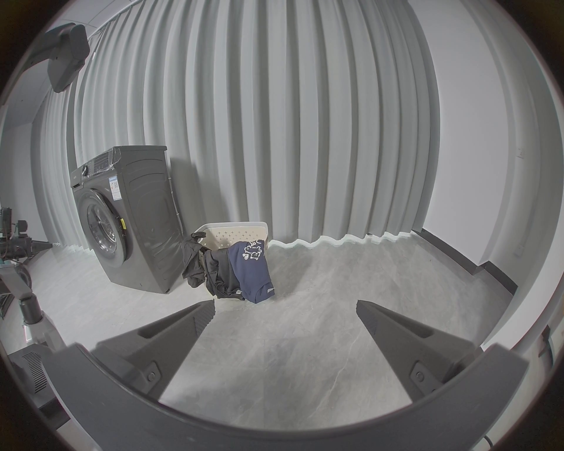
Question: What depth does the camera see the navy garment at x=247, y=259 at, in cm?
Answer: 58.0 centimetres.

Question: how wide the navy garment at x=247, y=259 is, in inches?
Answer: 5.2 inches.

